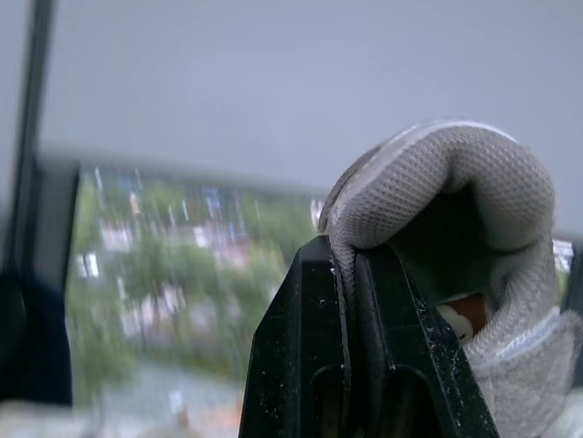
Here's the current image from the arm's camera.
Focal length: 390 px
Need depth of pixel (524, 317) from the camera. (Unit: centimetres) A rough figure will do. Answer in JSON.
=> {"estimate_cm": 8}
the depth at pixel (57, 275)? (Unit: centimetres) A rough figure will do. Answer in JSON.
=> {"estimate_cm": 86}
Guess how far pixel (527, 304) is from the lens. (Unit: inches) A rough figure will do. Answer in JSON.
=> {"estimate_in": 3}
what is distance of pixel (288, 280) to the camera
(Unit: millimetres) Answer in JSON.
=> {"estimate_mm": 77}
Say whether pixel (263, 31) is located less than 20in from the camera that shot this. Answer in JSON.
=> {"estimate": false}
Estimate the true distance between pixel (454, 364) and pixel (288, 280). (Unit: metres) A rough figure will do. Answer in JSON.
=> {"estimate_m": 0.03}
